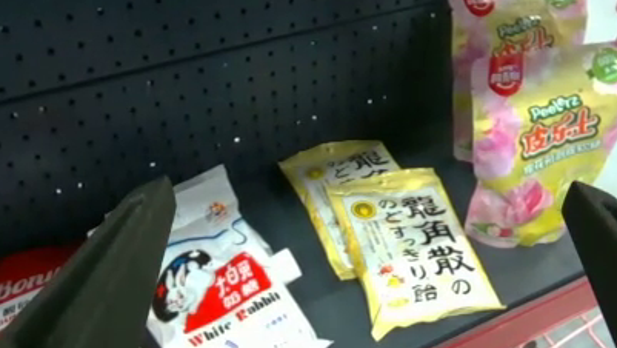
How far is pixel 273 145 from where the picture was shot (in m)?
0.603

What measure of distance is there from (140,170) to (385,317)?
300mm

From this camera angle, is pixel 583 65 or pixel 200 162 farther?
pixel 200 162

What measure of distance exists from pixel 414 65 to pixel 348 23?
0.368 ft

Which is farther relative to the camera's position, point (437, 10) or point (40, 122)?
point (437, 10)

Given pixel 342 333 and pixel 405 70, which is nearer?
pixel 342 333

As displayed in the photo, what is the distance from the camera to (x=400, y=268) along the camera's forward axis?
1.570 ft

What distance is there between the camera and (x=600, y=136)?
47.7 centimetres

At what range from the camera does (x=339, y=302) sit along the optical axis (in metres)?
0.484

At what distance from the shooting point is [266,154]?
609 millimetres

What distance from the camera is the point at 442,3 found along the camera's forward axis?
23.06 inches

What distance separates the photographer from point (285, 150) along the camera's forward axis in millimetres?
615

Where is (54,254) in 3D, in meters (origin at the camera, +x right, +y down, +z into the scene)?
(-0.259, 0.084, 0.526)

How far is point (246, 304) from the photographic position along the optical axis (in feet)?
1.450

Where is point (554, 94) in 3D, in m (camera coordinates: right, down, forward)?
(0.225, -0.072, 0.456)

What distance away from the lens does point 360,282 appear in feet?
1.635

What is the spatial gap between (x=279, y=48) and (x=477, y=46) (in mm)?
220

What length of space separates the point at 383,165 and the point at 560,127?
0.653 ft

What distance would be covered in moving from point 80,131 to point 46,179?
62 millimetres

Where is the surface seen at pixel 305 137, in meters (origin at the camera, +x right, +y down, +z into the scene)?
(-0.002, -0.042, 0.616)

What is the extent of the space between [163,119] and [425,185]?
289 millimetres
